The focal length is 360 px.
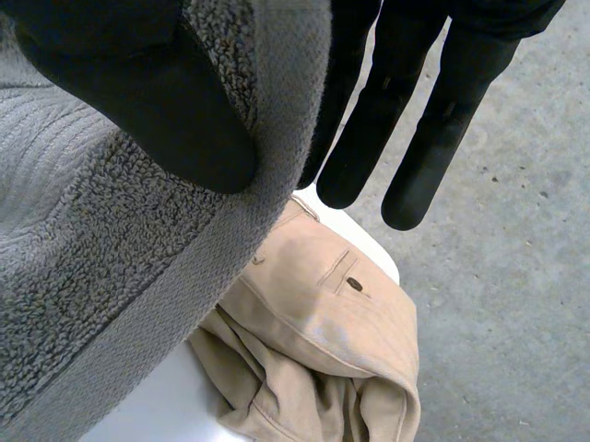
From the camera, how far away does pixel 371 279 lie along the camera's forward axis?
0.34 meters

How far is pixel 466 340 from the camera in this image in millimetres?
672

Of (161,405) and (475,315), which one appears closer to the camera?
(161,405)

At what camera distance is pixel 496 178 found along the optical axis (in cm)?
56.3

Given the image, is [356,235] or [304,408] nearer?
[304,408]

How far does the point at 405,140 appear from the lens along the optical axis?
0.58 meters

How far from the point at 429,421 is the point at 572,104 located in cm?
65.1

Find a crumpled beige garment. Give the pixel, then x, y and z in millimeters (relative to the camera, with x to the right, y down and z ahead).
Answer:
(324, 349), at (19, 76, 210)

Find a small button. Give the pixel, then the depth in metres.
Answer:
[353, 284], 0.308 metres

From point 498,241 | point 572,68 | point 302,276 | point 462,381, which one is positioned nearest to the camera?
point 302,276

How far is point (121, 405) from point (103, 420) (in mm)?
11

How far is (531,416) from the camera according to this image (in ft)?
2.26

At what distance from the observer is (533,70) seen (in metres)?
0.50

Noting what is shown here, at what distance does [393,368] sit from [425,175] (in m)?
0.13

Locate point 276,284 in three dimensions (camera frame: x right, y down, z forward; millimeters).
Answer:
(-11, 45, 242)

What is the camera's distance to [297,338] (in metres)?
0.21

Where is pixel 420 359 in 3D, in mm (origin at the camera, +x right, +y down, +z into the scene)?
(255, 280, 713)

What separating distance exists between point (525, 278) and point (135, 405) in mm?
626

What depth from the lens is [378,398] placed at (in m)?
0.21
